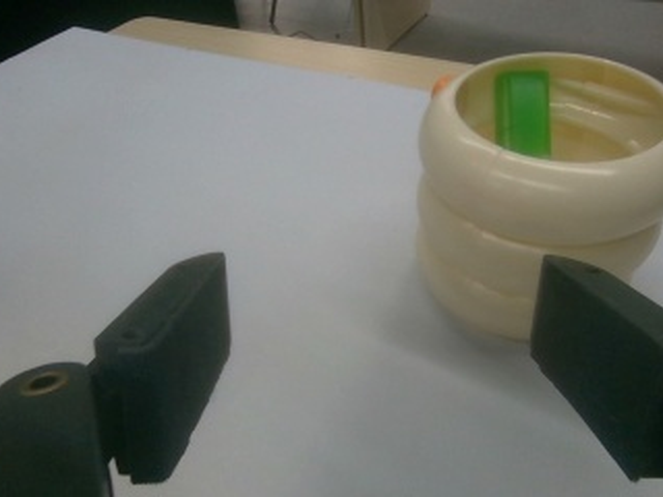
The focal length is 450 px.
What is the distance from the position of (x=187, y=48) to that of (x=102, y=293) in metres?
0.369

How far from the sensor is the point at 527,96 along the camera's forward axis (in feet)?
0.658

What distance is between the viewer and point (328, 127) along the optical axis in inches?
13.95

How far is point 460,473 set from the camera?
181 millimetres

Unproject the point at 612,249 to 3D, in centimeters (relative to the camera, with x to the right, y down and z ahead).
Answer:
(10.5, 0.0, 16.5)

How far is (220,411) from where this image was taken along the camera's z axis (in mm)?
211

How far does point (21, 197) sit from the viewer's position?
1.111ft

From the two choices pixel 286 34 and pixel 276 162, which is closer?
pixel 276 162

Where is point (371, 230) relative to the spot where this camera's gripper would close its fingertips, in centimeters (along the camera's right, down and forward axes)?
(1.4, -1.7, 16.4)

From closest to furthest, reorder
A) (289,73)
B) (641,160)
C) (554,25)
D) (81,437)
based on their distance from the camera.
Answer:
(81,437) < (641,160) < (289,73) < (554,25)

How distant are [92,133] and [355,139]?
22.9cm

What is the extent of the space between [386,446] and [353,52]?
1.319 ft

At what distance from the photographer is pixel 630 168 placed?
0.481 feet

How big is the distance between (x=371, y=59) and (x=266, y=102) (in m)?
0.136

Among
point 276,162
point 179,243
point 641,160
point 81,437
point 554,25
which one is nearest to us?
point 81,437

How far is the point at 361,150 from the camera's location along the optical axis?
33.1cm

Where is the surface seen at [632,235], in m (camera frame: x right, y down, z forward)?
(0.110, -0.005, 0.160)

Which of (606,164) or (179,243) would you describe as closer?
(606,164)

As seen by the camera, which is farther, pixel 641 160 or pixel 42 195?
pixel 42 195

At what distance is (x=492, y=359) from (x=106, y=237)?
249mm

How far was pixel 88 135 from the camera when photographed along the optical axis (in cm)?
38.6

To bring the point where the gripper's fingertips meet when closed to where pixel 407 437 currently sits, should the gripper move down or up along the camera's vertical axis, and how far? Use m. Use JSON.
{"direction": "down", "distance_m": 0.075}

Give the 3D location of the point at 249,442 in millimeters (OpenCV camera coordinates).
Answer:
(-36, 86, 200)

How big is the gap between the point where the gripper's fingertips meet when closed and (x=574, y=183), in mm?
84

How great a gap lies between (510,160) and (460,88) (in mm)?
47

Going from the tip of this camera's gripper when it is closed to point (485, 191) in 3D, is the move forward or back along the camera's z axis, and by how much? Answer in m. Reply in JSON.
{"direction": "forward", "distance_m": 0.049}

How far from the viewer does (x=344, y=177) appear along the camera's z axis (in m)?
0.313
